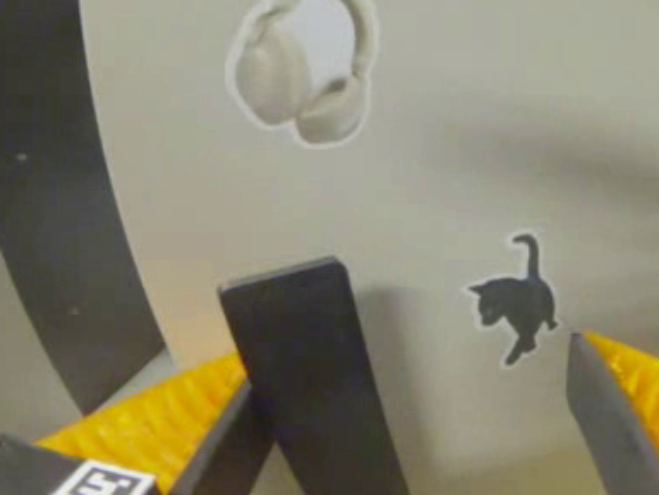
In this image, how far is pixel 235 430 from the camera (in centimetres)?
12.2

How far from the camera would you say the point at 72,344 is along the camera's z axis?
47.3 centimetres

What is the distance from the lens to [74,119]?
1.631ft

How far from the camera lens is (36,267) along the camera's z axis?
440 millimetres

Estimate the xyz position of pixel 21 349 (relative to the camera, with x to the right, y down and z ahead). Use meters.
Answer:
(-0.257, 0.112, 0.405)

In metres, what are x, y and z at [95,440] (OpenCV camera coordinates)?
(-0.052, 0.050, 0.106)

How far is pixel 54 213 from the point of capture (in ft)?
1.535

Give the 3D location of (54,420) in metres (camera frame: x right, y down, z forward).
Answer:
(-0.243, 0.185, 0.422)

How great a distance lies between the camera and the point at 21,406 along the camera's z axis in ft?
1.278

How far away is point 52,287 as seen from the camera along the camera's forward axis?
458 millimetres

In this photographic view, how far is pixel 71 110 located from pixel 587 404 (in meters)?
0.522

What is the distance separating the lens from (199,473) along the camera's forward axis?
99mm

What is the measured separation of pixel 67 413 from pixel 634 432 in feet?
1.558

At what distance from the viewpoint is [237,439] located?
0.122 meters
